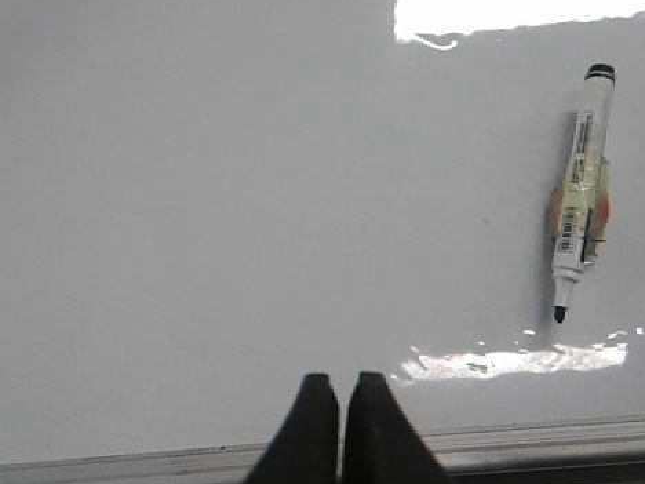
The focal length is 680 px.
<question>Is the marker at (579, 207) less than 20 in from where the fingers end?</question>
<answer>Yes</answer>
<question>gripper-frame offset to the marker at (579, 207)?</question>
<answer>4.7 in to the right, 1.4 in down, 8.7 in forward</answer>
